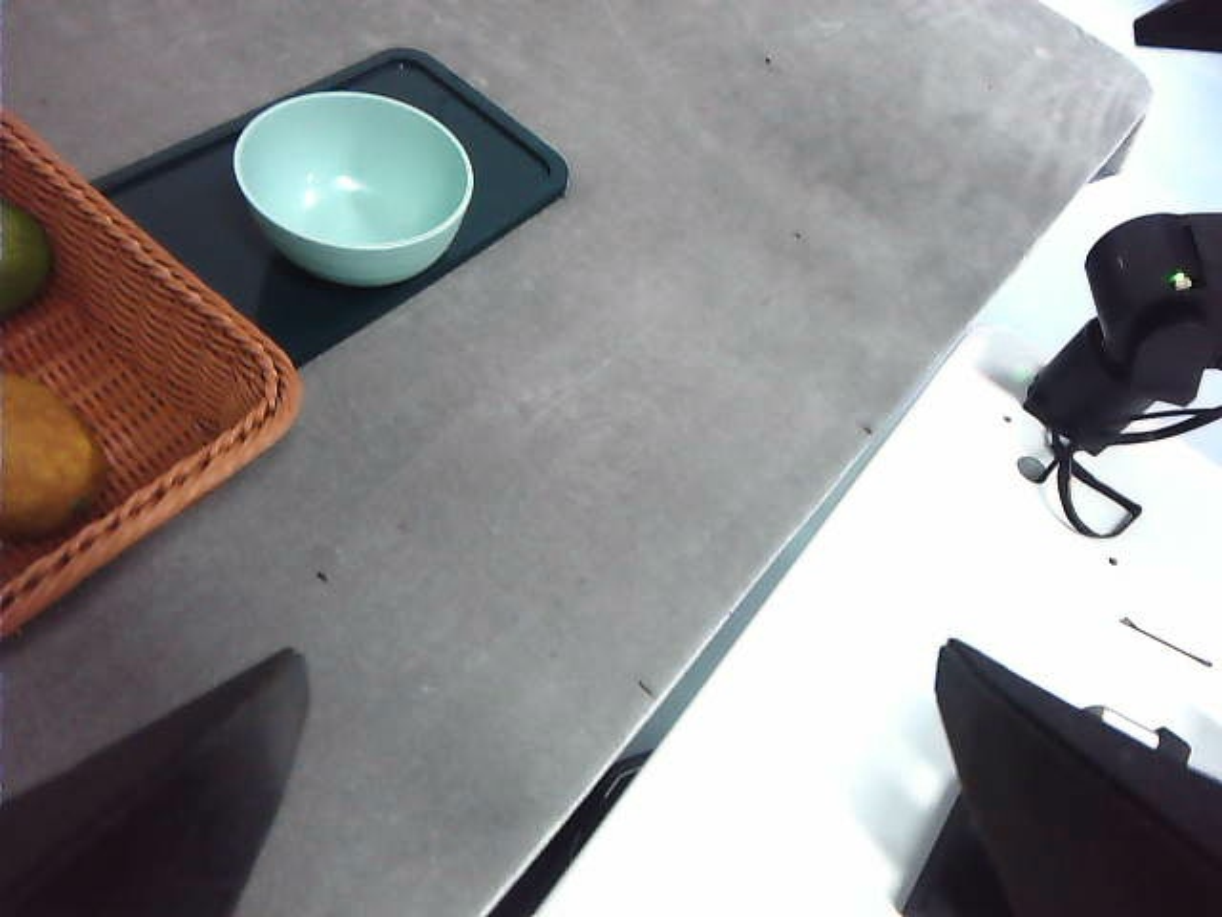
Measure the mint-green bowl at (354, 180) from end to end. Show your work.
True size ~ 12.3 cm
Opposite edges: (240, 141), (456, 227)
Size in the image = sqrt((456 - 240)**2 + (227 - 141)**2) = 232 px
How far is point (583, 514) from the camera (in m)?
0.448
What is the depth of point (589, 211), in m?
0.571
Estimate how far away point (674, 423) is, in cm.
49.3
